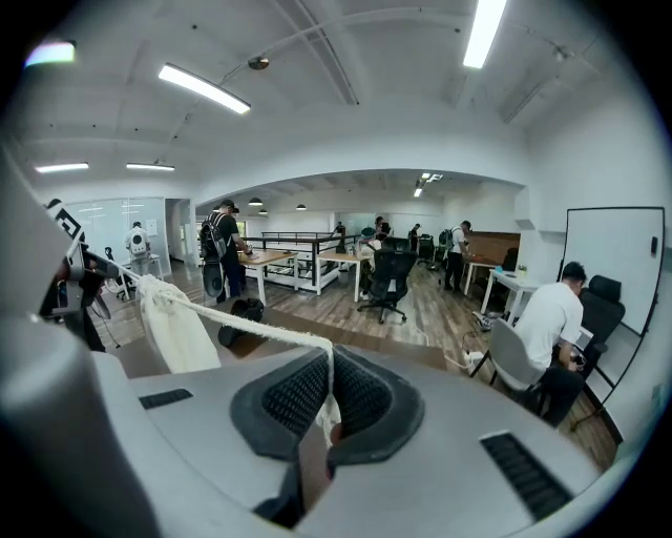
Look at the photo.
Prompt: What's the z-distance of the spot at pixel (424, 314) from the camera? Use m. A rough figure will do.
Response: 2.17 meters.

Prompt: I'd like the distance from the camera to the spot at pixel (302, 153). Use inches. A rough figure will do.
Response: 97 inches.

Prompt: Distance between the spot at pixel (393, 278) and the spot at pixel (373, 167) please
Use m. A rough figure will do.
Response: 1.67 meters.

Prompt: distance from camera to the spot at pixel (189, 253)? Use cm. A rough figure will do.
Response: 438 centimeters.

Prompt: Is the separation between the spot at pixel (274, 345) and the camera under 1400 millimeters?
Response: Yep.

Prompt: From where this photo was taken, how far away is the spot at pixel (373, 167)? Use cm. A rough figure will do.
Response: 214 centimeters.

